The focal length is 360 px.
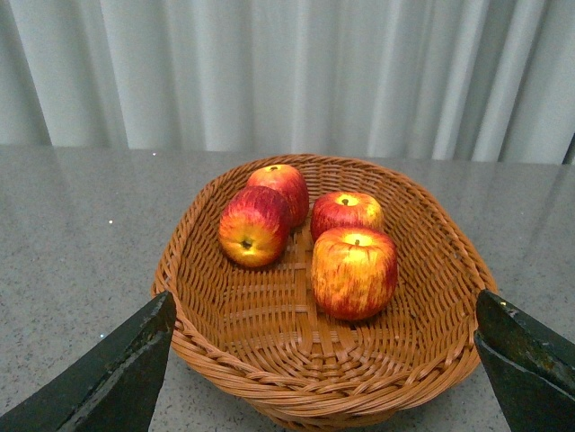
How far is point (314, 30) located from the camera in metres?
0.573

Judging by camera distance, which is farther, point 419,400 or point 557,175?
point 557,175

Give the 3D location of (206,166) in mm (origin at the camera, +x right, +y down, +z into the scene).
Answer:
(-138, -92, 609)

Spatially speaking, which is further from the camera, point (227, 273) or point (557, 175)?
point (557, 175)

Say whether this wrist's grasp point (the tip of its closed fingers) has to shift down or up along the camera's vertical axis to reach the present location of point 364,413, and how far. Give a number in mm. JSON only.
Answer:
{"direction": "down", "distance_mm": 65}

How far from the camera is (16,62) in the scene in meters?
0.637

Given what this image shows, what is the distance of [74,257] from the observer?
1.228 ft

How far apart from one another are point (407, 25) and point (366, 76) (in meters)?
0.097

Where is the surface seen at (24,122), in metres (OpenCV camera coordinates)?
(-0.507, -0.189, 0.685)

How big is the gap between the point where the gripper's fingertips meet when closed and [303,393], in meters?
0.086

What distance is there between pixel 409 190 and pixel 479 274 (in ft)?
0.495

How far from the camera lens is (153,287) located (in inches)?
9.46

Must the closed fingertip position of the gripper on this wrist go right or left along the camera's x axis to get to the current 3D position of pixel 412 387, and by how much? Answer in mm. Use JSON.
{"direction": "right", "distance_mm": 51}

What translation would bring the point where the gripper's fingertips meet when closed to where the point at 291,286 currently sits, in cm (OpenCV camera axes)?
(-0.5, 3.8, 22.4)

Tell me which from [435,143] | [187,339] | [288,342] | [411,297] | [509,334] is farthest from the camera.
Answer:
[435,143]

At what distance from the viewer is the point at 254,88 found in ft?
2.151

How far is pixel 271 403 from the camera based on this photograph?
0.164 meters

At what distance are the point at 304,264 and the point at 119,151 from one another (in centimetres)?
49.2

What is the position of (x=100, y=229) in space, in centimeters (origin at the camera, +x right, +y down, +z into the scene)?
(-22.2, 1.0, 42.3)

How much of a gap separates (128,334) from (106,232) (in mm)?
382

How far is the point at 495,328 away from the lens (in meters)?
0.088

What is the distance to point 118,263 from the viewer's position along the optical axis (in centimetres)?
36.7

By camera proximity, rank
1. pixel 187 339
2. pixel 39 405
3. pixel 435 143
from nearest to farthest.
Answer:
pixel 39 405, pixel 187 339, pixel 435 143

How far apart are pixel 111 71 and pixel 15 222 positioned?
1.062 ft

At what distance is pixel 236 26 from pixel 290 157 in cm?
28.7

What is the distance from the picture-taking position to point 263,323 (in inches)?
11.12

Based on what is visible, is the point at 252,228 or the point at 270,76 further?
the point at 270,76
